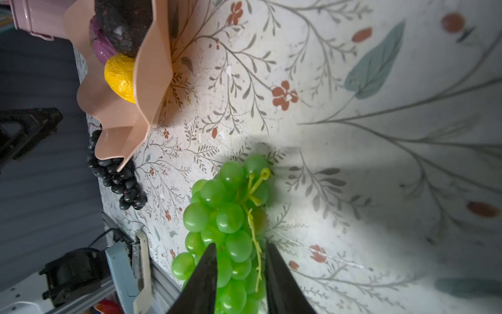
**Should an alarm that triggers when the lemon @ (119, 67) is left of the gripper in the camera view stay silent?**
no

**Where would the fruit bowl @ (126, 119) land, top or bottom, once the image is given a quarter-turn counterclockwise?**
bottom

